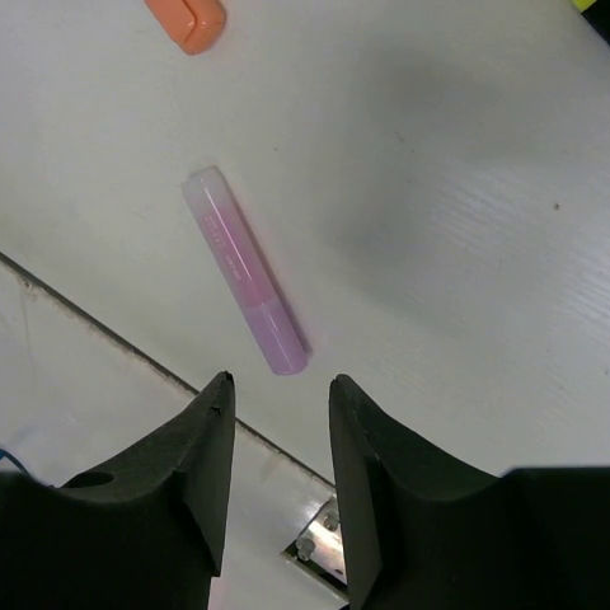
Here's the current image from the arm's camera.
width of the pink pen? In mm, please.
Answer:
I'd estimate 20 millimeters.
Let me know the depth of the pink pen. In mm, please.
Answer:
Estimated at 247 millimeters.
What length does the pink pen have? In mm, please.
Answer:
Roughly 117 millimeters.
